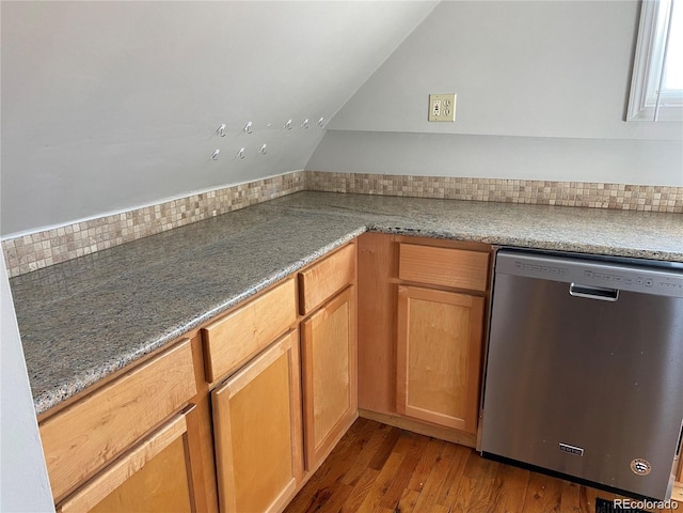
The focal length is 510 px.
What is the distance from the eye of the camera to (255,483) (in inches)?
56.9

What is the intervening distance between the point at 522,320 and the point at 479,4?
4.21ft

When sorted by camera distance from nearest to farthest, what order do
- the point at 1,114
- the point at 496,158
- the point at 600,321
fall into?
the point at 1,114, the point at 600,321, the point at 496,158

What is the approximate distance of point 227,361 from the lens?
1.26 m

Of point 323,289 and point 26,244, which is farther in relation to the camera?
point 323,289

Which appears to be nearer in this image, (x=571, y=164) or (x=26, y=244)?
(x=26, y=244)

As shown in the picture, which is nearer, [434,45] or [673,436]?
[673,436]

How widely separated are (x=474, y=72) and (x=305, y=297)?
1258 millimetres

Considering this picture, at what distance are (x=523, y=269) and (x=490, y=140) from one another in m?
0.80

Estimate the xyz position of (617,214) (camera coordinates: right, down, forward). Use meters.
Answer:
(1.12, -0.17, 2.06)

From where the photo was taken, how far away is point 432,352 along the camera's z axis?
1.97 m

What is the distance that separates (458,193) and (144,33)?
1.62 m

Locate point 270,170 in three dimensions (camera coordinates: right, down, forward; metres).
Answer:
(-0.33, -0.40, 2.38)

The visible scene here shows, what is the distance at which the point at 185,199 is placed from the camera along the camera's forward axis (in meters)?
1.92

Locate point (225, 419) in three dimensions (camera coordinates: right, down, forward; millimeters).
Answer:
(-286, 403, 1259)

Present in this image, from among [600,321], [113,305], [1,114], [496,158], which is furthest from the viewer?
[496,158]

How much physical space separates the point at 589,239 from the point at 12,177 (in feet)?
5.46

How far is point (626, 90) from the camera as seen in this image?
1.96 meters

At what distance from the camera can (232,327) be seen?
1257 mm

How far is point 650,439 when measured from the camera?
1675mm

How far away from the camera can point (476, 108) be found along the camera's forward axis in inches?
85.6

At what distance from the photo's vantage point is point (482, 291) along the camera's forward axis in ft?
5.99

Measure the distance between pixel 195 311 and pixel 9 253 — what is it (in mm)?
596
